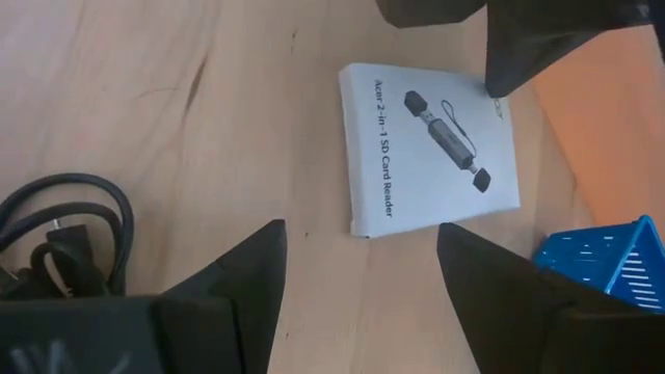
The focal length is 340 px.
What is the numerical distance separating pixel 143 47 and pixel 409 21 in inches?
3.94

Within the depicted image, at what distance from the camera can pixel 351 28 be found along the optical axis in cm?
17.6

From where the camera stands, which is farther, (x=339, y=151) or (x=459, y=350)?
(x=459, y=350)

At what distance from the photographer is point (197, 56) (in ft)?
0.458

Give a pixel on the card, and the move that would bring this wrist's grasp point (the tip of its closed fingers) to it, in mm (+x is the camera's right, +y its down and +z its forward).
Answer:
[428, 145], offset (40, -39, 67)

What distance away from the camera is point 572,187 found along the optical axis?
0.886 ft

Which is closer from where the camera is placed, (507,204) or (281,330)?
(281,330)

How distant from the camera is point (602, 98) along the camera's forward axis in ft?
0.720

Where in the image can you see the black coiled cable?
(57,234)

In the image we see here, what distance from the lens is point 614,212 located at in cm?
26.3

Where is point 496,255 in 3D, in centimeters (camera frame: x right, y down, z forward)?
(4.0, 1.7, 8.2)

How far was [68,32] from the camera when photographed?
0.119 metres

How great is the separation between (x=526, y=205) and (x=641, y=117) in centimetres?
8.4

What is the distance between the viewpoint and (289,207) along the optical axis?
0.516ft

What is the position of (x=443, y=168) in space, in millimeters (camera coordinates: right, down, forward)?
(59, -9, 180)

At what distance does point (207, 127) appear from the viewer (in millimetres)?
141

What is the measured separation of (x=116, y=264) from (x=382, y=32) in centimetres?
16.7

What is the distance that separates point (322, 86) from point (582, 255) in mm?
187
